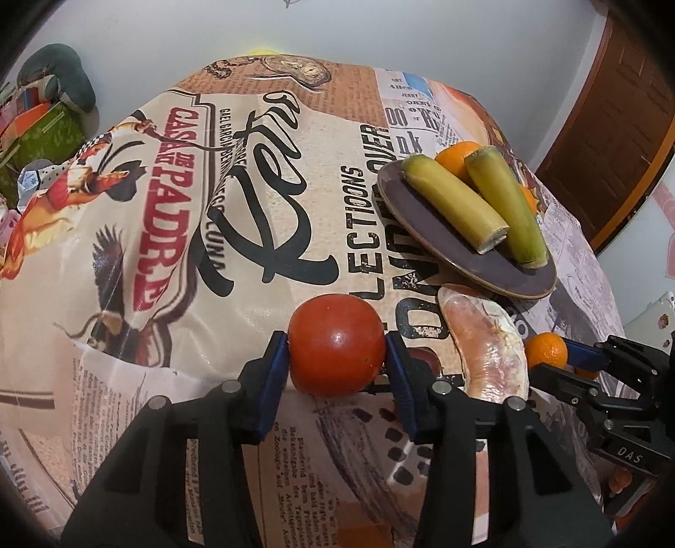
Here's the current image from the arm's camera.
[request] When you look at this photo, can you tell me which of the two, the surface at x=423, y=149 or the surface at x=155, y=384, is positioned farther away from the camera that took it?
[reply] surface at x=423, y=149
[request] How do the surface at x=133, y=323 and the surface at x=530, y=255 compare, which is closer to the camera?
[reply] surface at x=133, y=323
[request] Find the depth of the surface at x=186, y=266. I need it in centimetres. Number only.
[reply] 12.9
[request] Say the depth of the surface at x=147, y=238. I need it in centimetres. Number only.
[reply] 13.9
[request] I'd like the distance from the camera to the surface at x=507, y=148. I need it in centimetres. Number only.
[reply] 41.0
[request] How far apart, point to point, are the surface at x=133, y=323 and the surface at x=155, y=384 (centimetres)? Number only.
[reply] 4.5
